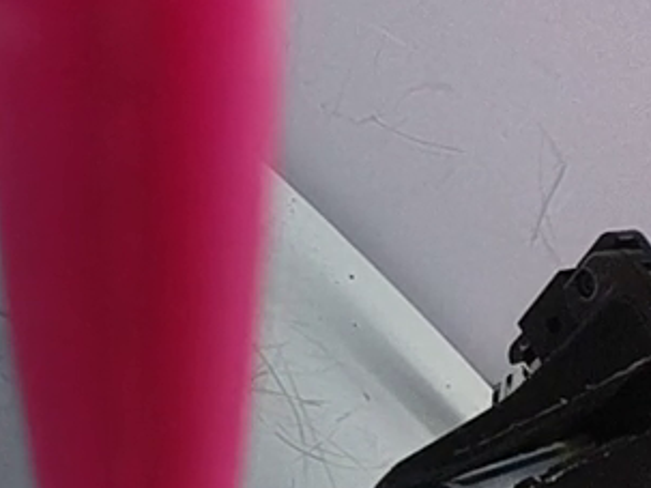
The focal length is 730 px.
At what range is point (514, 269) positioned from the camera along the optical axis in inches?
30.42

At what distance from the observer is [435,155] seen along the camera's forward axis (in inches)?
30.15

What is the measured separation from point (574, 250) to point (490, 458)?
0.636 meters

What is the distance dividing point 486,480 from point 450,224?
63.3 cm

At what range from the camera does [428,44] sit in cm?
74.0

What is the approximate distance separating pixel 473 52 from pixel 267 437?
473 mm

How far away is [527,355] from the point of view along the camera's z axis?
225 mm

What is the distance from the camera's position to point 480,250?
77.7 centimetres

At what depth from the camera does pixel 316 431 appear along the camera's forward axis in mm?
472

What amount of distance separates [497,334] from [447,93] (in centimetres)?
26.4

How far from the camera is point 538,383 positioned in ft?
0.537

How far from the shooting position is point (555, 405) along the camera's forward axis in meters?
0.160

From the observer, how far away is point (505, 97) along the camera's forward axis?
2.406ft

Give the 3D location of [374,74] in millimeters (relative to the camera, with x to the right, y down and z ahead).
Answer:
(56, -178, 762)

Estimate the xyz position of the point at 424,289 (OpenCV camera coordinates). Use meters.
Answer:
(0.109, 0.048, 0.803)

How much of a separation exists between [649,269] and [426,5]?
59.2 cm

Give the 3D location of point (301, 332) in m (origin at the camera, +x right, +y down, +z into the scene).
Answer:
(-0.018, 0.067, 0.559)

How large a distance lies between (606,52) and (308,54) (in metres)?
0.312
